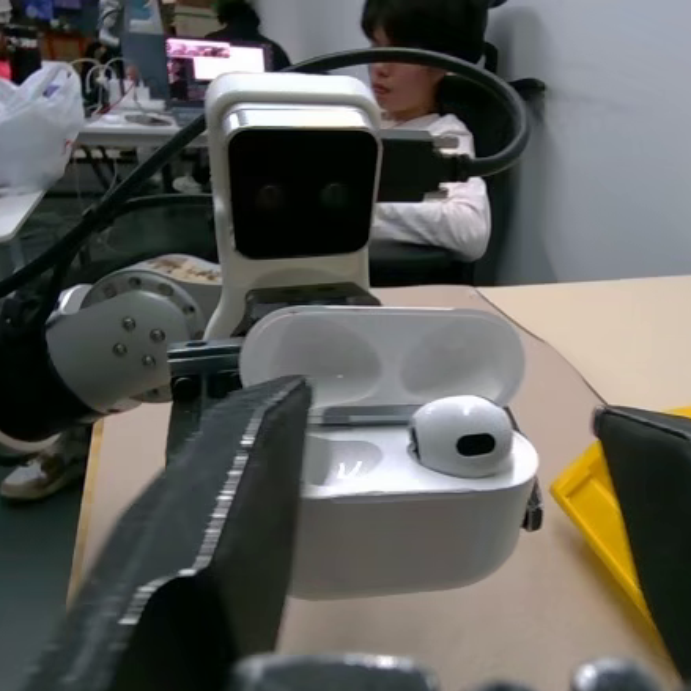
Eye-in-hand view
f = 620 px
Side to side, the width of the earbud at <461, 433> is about 0.02 m.
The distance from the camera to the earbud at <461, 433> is 0.11 m.
